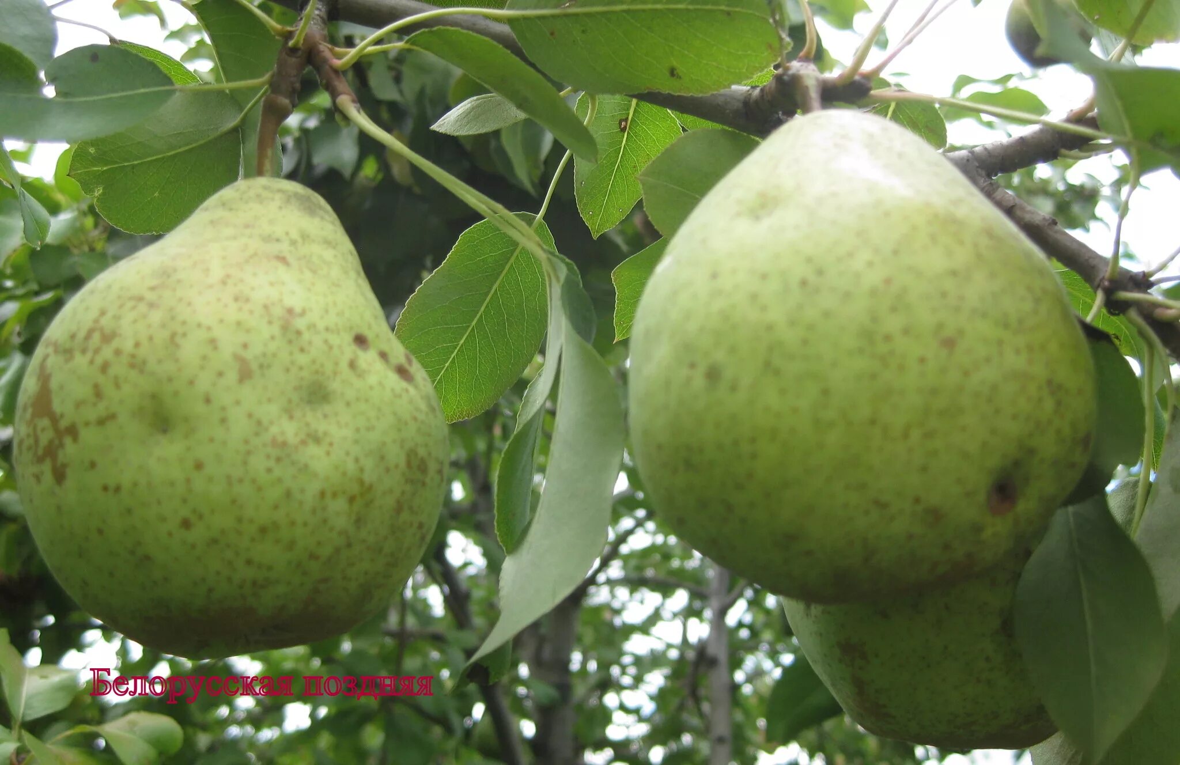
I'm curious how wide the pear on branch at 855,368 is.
Probably around 0.08 m.
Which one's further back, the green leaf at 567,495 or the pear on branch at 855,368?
The green leaf, it's more distant.
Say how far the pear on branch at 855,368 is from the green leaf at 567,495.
0.07 m or so.
